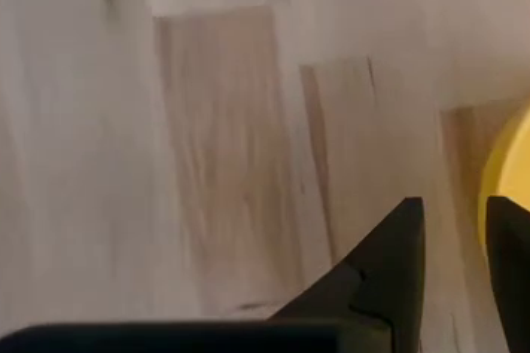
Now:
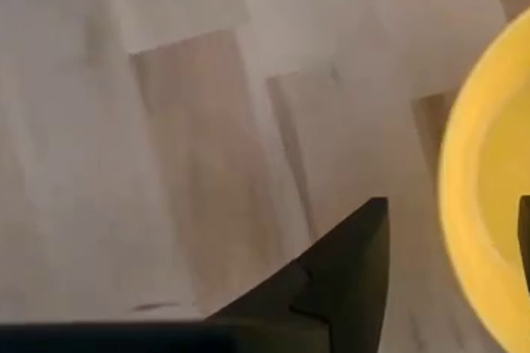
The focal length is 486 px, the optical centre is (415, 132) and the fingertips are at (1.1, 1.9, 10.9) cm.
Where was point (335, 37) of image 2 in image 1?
[374, 36]
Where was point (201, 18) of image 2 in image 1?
out of view
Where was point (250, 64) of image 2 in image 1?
[285, 49]
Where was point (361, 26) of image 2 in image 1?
[402, 28]
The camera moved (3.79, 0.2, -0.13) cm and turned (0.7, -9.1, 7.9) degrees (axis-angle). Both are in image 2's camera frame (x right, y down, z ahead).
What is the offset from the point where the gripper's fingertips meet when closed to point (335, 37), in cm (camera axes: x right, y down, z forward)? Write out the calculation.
Match in image 1: (374, 36)
Lens distortion: small
Corrected for the turn = (374, 36) rotated by (-0.7, 9.1, -7.9) degrees = (439, 44)
Disparity in x = 439 - 335 = 104 px
Pixels from centre = 439 - 415 = 24 px
Depth = (focal length * move right - pixels from centre * move ahead) / disparity = (486 * 3.79 - 24 * (-0.13)) / 104 = (1841.94 - (-3.12)) / 104 = 1845.06 / 104 = 17.7 cm
Right of the camera = (x - centre x) * depth / focal length = (335 - 415) * 17.7 / 486 = -2.9 cm
Down from the camera = (y - centre y) * depth / focal length = (37 - 132) * 17.7 / 486 = -3.5 cm
From the fingertips = (right, down, depth) - fingertips = (-2.9, -3.5, 17.7) - (1.1, 1.9, 10.9) = (-4.0, -5.4, 6.8) cm
Between the fingers? no
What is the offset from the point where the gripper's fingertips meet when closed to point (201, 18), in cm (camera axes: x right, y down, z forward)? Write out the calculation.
Match in image 1: out of view, so can't triangulate
Depth ~ 17.3 cm
Right of the camera = (x - centre x) * depth / focal length = (201 - 415) * 17.3 / 486 = -7.6 cm
Down from the camera = (y - centre y) * depth / focal length = (18 - 132) * 17.3 / 486 = -4.1 cm
From the fingertips = (right, down, depth) - fingertips = (-7.6, -4.1, 17.3) - (1.1, 1.9, 10.9) = (-8.7, -6.0, 6.4) cm
Between the fingers? no
